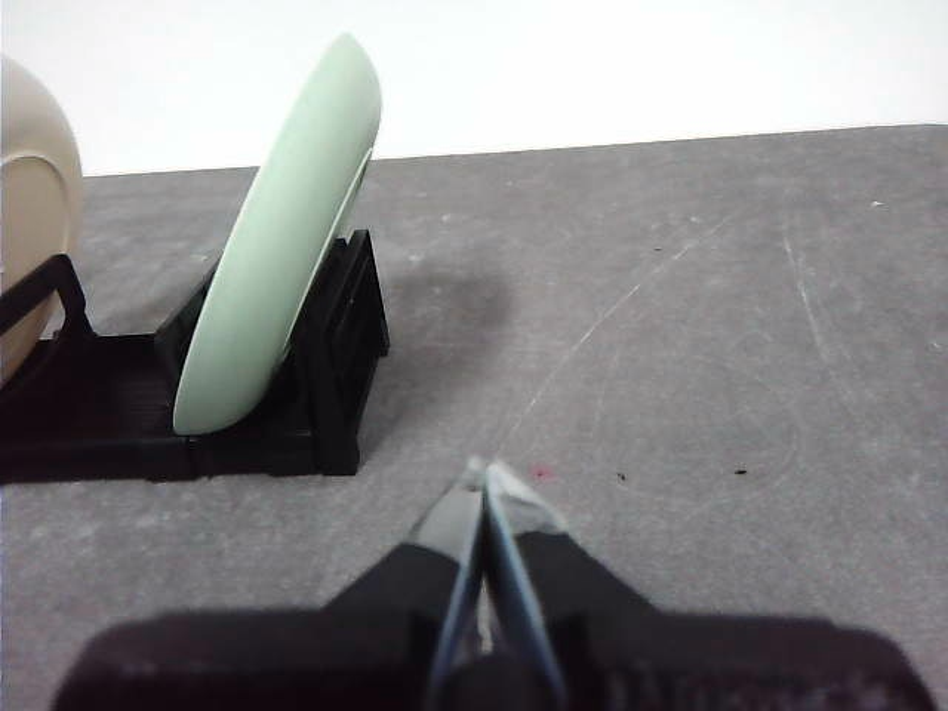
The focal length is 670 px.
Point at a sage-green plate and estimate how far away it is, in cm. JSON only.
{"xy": [304, 188], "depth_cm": 23.3}
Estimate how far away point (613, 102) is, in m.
0.693
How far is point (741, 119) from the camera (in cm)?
69.4
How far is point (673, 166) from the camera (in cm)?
64.2
